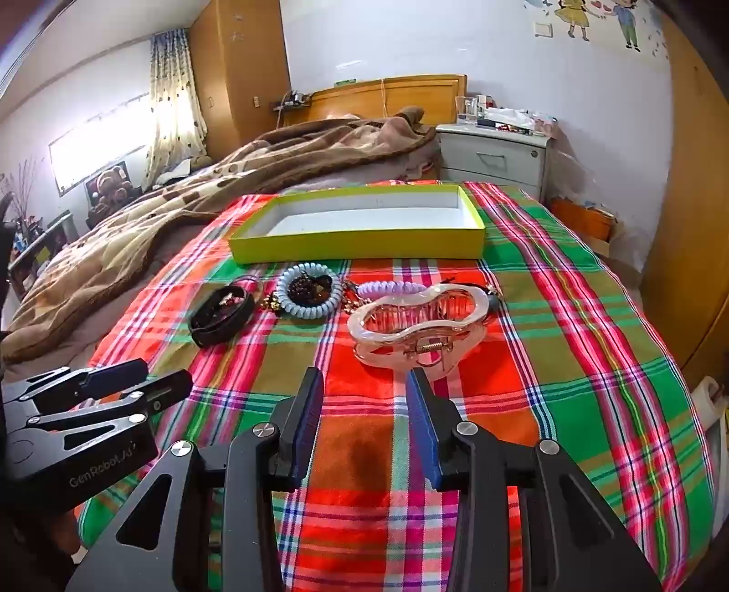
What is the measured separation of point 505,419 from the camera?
13.6cm

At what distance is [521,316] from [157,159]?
2736 millimetres

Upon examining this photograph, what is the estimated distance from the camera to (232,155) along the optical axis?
122.5 centimetres

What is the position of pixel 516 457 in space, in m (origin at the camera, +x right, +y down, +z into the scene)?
(0.047, 0.046, 0.066)

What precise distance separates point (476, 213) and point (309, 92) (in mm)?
2091

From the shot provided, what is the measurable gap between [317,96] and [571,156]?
1.618 m

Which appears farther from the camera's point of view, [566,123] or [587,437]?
[566,123]

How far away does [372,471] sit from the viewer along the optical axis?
12.3 centimetres

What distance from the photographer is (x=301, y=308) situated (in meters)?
0.213

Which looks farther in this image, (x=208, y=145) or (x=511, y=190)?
(x=208, y=145)

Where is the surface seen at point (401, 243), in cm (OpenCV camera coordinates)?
(3.8, -6.0, 26.4)

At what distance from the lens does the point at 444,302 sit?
0.181m

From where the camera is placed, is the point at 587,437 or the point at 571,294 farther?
the point at 571,294

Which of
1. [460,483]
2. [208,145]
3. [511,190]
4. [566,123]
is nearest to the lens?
[460,483]

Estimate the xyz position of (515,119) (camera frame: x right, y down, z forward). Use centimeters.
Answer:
(59.1, -71.8, 78.1)

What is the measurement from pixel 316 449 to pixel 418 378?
72 millimetres

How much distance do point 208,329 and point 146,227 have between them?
0.729m

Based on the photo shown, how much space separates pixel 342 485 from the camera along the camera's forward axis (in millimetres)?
119

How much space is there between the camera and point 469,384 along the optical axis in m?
0.161

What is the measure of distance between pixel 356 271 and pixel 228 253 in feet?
0.615

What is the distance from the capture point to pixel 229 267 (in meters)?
0.306

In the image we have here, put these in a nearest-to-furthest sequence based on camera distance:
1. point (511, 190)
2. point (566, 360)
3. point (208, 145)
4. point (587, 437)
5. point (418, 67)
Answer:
point (587, 437) < point (566, 360) < point (511, 190) < point (418, 67) < point (208, 145)

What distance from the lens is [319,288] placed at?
0.237 meters
